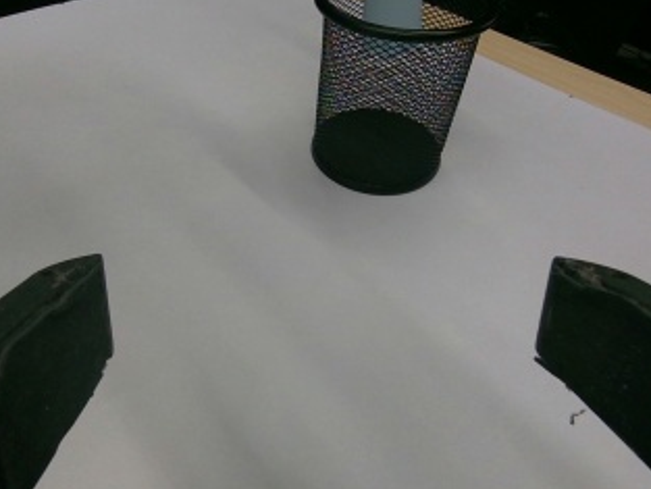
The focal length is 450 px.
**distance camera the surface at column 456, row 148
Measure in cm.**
It's 30.8 centimetres away.

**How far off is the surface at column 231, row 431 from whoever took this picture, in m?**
Maybe 0.176 metres.

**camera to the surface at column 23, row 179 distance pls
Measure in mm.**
Close to 258 millimetres.

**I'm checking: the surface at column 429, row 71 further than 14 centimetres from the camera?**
yes

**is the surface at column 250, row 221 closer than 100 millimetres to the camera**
no

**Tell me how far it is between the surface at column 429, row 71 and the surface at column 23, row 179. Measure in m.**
Approximately 0.239 metres.

